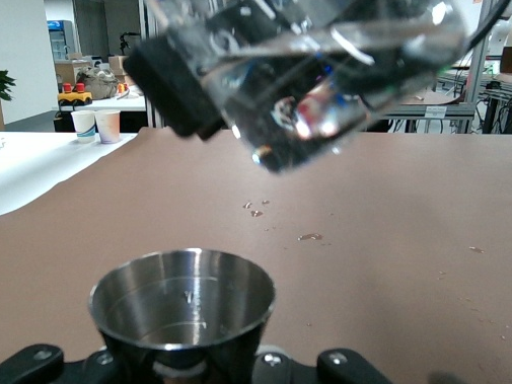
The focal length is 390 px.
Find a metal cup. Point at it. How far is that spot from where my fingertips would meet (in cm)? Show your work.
Where the fingertips would meet: pixel (198, 342), depth ≈ 16.4 cm
Metal cup: pixel (183, 315), depth ≈ 14.0 cm
Forward = object depth - fingertip depth = 14.0 - 16.4 = -2.4 cm
Right of the fingertips ≈ -0.4 cm
Down from the fingertips ≈ -1.9 cm
Distance = √(forward² + right² + down²) = √((-2.4)² + (-0.4)² + (-1.9)²) = 3.1 cm
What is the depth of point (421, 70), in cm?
14.8
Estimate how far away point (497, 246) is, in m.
0.492
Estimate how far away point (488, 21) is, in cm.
22.8
